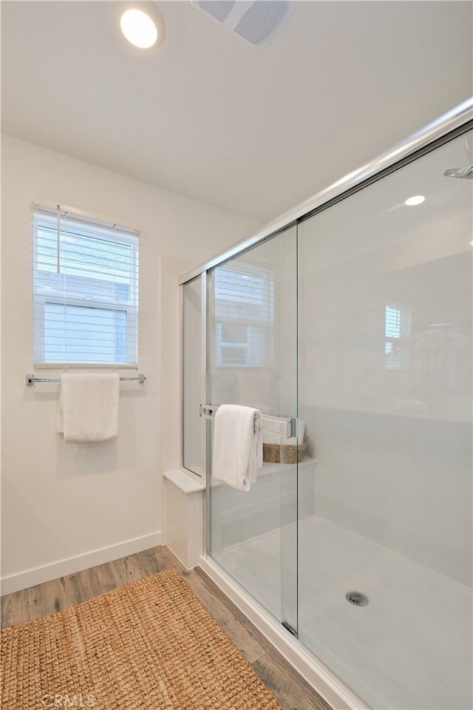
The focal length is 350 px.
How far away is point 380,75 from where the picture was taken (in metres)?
1.44

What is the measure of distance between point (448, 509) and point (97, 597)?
169 centimetres

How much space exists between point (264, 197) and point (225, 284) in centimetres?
94

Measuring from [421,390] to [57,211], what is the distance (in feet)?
6.55

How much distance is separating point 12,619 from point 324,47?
278cm

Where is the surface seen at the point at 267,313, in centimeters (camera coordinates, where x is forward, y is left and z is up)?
(165, -15, 20)

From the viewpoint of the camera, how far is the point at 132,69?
1412mm

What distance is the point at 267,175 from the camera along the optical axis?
7.21 feet

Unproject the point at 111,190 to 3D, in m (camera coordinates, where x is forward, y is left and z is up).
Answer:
(2.12, 0.77, 1.01)

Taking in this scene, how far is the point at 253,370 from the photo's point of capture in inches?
68.4

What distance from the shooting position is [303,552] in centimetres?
146

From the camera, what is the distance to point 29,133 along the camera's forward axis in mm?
1789

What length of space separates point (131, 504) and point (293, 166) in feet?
7.61

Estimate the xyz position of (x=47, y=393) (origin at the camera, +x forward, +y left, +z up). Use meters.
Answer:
(1.90, 1.04, -0.21)

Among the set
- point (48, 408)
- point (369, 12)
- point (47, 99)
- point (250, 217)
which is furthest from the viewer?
point (250, 217)

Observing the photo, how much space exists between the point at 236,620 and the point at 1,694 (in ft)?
3.00

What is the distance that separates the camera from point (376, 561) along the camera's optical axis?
4.44 feet

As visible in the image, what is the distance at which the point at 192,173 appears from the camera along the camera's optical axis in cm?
215

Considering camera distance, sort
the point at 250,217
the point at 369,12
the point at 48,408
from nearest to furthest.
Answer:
the point at 369,12, the point at 48,408, the point at 250,217

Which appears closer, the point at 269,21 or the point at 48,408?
the point at 269,21

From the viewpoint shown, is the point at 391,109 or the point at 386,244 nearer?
the point at 386,244

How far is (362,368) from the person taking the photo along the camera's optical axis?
4.31ft

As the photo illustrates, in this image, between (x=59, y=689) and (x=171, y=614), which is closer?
(x=59, y=689)
